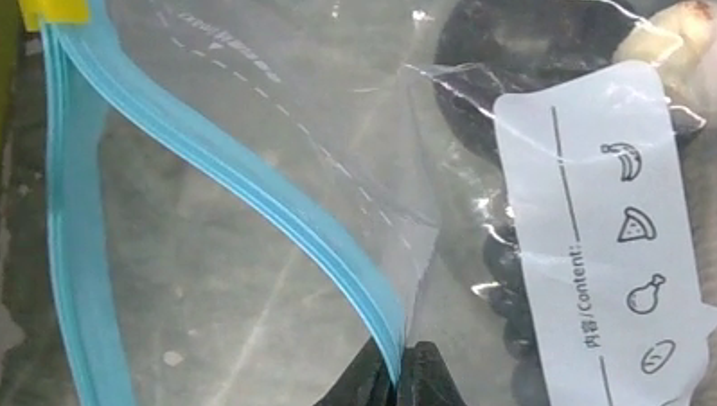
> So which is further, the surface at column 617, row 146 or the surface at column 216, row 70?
The surface at column 216, row 70.
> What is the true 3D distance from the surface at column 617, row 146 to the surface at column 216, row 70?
~0.186 meters.
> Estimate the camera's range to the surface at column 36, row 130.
~0.347 meters.
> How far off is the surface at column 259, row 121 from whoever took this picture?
~0.320 meters.
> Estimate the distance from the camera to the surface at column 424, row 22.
~0.300 meters.
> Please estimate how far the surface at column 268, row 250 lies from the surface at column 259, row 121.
~0.052 meters.
